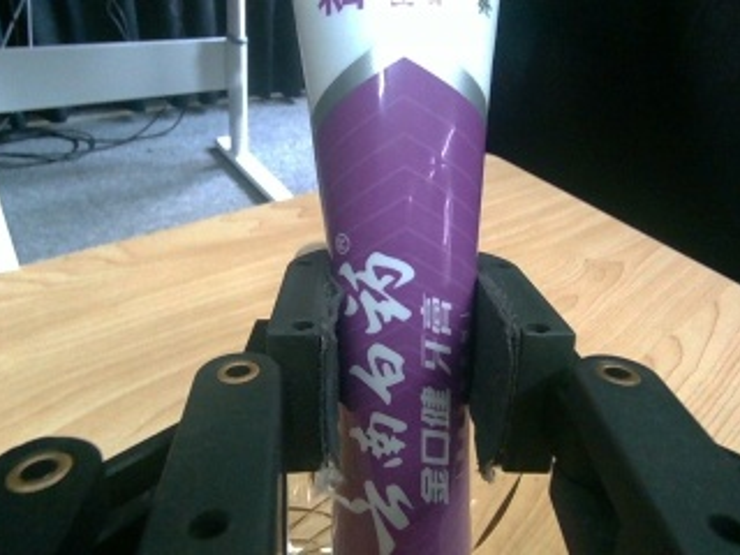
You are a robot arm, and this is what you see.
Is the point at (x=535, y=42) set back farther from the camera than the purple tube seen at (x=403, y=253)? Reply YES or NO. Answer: YES
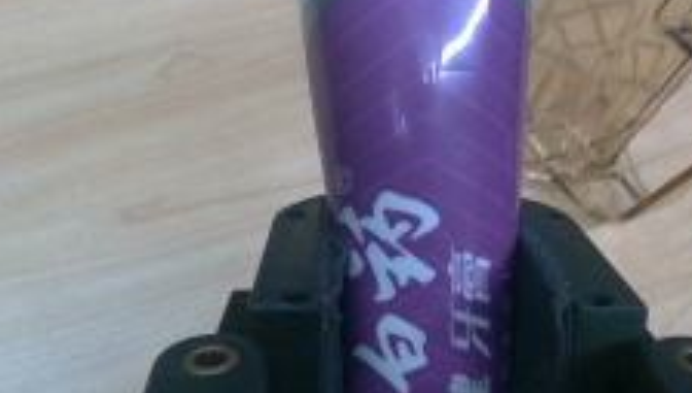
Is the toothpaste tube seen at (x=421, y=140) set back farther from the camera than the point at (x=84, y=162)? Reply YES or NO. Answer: NO
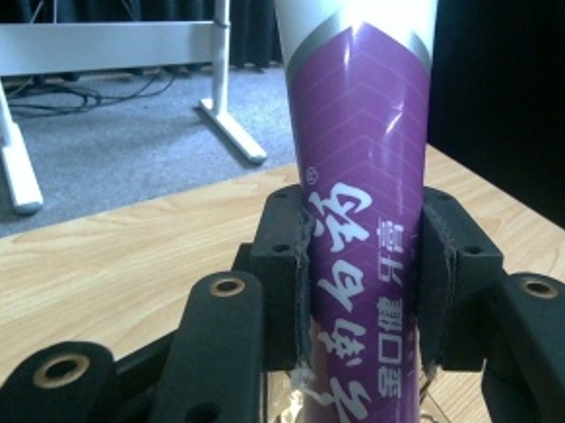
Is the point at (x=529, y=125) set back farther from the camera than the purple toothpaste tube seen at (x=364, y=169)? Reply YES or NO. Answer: YES
